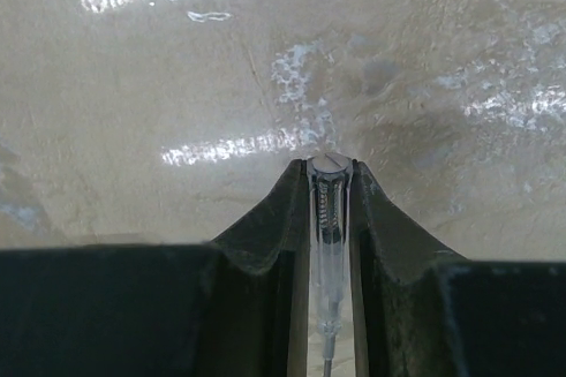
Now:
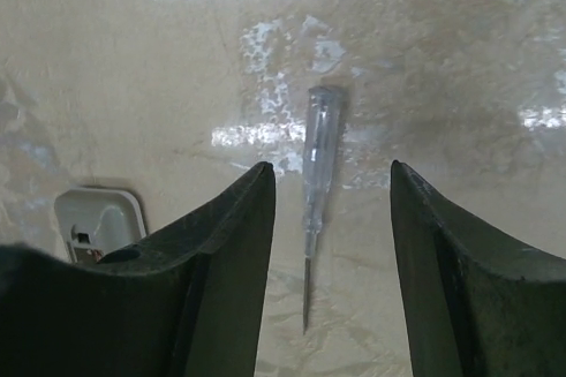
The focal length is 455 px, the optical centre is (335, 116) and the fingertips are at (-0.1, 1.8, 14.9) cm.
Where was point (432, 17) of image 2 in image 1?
[495, 27]
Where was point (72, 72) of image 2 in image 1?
[62, 116]
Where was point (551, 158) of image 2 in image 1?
out of view
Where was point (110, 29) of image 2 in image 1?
[109, 64]
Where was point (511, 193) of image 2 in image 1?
out of view
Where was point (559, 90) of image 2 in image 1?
out of view
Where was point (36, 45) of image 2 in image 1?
[14, 89]
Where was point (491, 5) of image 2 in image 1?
[559, 9]
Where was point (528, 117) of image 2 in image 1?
out of view
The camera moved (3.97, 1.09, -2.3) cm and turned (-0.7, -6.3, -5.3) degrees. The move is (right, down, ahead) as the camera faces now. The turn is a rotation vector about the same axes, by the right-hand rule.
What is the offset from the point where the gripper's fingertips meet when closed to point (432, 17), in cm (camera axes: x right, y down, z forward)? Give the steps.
In image 1: (495, 27)
Lens distortion: small
Without the rotation = (495, 27) rotated by (0.7, 6.3, 5.3) degrees = (562, 35)
Parallax in x = 562 - 432 = 130 px
Pixels from centre = 562 - 335 = 227 px
Depth = (focal length * move right - pixels from centre * move ahead) / parallax = (455 * 3.97 - 227 * (-2.3)) / 130 = (1806.35 - (-522.1)) / 130 = 2328.45 / 130 = 17.9 cm
Right of the camera = (x - centre x) * depth / focal length = (432 - 335) * 17.9 / 455 = 3.8 cm
Down from the camera = (y - centre y) * depth / focal length = (17 - 116) * 17.9 / 455 = -3.9 cm
Offset = (right, down, depth) - fingertips = (3.8, -3.9, 17.9) - (-0.1, 1.8, 14.9) = (3.9, -5.7, 3.0) cm
Between the fingers? no
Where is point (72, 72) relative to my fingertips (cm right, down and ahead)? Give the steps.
In image 1: (62, 116)
Lens distortion: small
Without the rotation = (62, 116) rotated by (0.7, 6.3, 5.3) degrees = (127, 89)
Parallax in x = 127 - 72 = 55 px
Pixels from centre = 127 - 335 = -208 px
Depth = (focal length * move right - pixels from centre * move ahead) / parallax = (455 * 3.97 - (-208) * (-2.3)) / 55 = (1806.35 - 478.4) / 55 = 1327.95 / 55 = 24.1 cm
Right of the camera ≈ -14.1 cm
Down from the camera ≈ -2.4 cm
Offset = (right, down, depth) - fingertips = (-14.1, -2.4, 24.1) - (-0.1, 1.8, 14.9) = (-14.0, -4.2, 9.2) cm
Between the fingers? no
